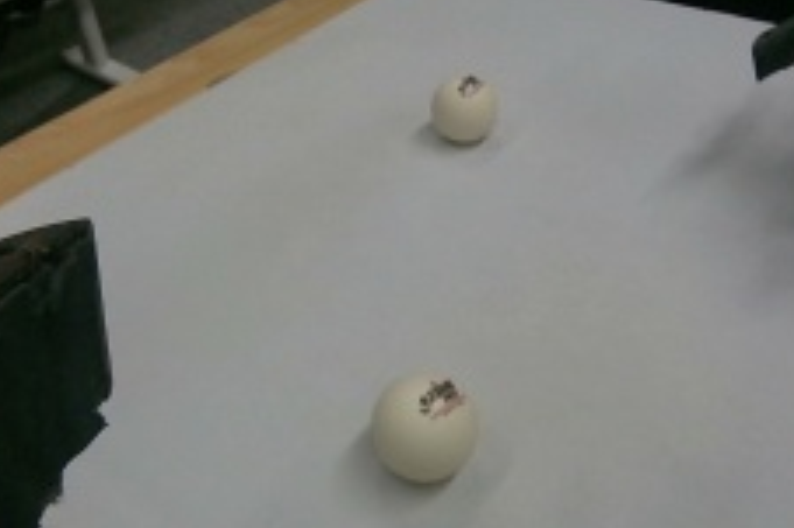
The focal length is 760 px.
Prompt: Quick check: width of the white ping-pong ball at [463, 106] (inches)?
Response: 1.5 in.

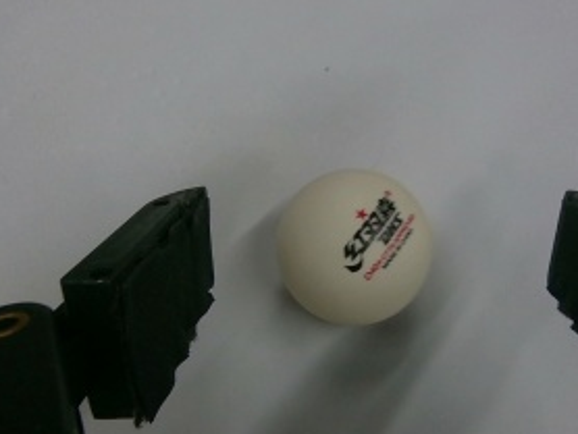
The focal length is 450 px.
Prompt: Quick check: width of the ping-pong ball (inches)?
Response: 1.4 in.

